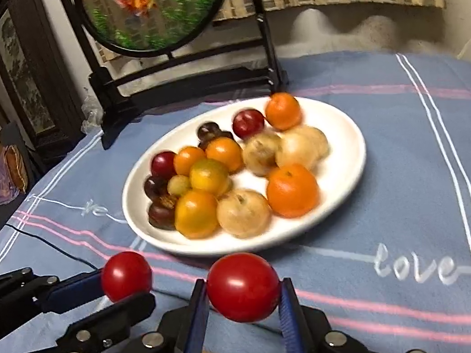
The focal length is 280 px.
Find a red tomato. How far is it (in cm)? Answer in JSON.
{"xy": [242, 284], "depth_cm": 10.3}
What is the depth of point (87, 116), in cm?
134.0
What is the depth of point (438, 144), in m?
0.23
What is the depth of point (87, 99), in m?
1.31
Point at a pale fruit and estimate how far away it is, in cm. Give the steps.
Location: (244, 212)
Edges: (216, 213), (270, 213)
Apparent span = 270 - 216 = 54 px
True span ≈ 4.2 cm
Distance from the camera = focal length * true span / apparent span = 280 * 4.2 / 54 = 21.8 cm
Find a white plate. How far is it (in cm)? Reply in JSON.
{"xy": [350, 143], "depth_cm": 25.0}
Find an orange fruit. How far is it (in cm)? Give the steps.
Location: (292, 188)
Edges: (266, 196), (318, 186)
Apparent span = sqrt((318 - 266)^2 + (196 - 186)^2) = 53 px
True span ≈ 4.2 cm
Distance from the camera = focal length * true span / apparent span = 280 * 4.2 / 53 = 22.2 cm
